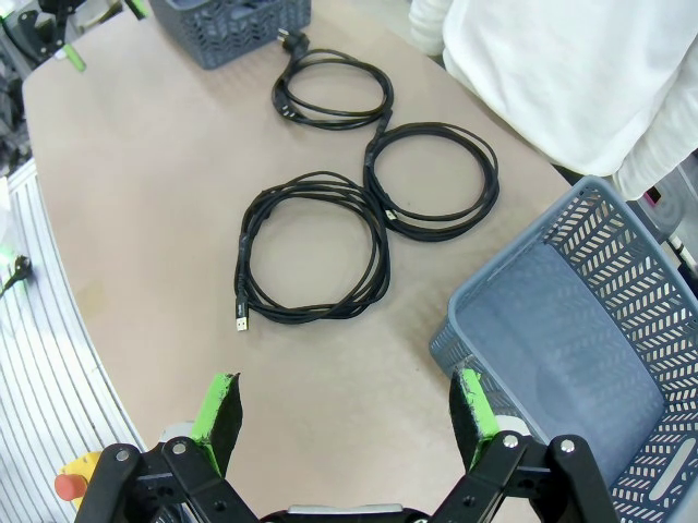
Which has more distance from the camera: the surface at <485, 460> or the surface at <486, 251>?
The surface at <486, 251>.

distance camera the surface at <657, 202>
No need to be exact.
1.01 m.

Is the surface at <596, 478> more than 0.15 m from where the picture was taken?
No.

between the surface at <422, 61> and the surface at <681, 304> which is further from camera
The surface at <422, 61>.

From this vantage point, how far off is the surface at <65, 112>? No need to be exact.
0.51 m.

